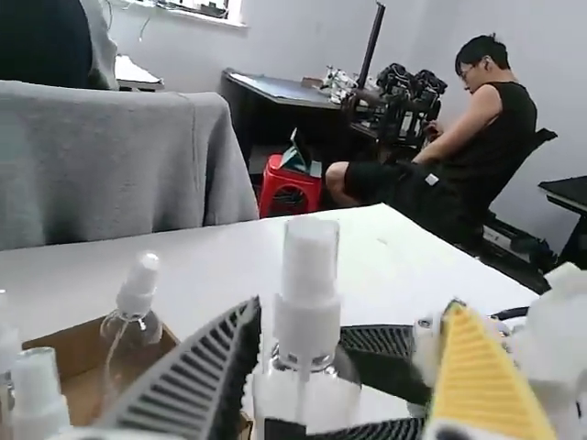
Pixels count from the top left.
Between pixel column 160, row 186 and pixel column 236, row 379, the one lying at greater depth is pixel column 160, row 186.
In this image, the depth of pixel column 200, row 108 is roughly 52.2 cm.
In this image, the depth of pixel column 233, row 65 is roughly 225.5 cm.
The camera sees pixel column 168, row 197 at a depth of 55.8 cm.
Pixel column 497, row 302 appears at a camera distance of 54.9 cm.
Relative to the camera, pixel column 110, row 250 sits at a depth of 52.9 cm.
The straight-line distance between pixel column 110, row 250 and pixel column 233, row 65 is 194.2 cm.
